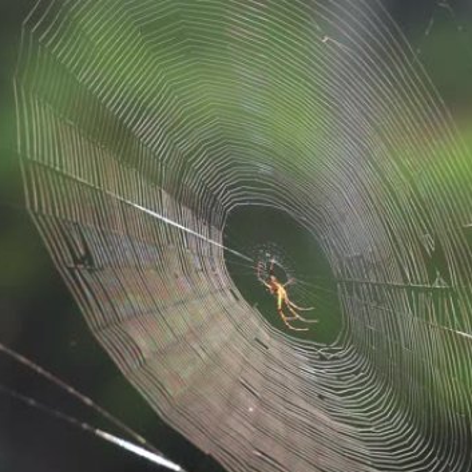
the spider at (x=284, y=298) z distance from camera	44.6 cm.
